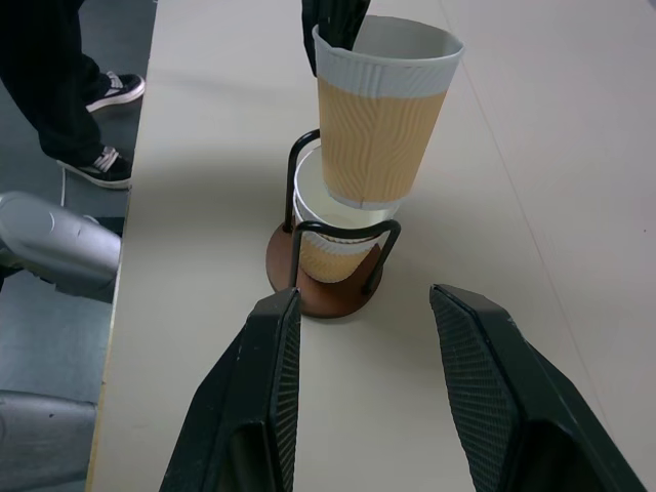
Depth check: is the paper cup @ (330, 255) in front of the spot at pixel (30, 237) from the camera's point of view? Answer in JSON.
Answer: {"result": true}
